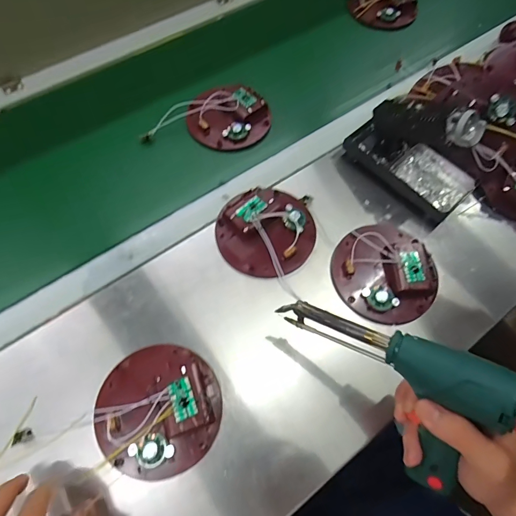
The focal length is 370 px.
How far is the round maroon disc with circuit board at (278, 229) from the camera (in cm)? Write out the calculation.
Edges: (214, 233), (316, 233)
Actual span ≈ 12.4 cm
Apparent span = 316 - 214 = 102 px
Depth = focal length * actual span / apparent span = 370 * 12.4 / 102 = 45.0 cm
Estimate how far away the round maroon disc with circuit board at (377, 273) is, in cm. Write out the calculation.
Edges: (329, 273), (438, 273)
Actual span ≈ 12.4 cm
Apparent span = 438 - 329 = 109 px
Depth = focal length * actual span / apparent span = 370 * 12.4 / 109 = 42.1 cm
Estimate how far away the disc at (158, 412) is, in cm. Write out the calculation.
Edges: (159, 344), (159, 480)
Actual span ≈ 13.3 cm
Apparent span = 480 - 344 = 136 px
Depth = focal length * actual span / apparent span = 370 * 13.3 / 136 = 36.2 cm
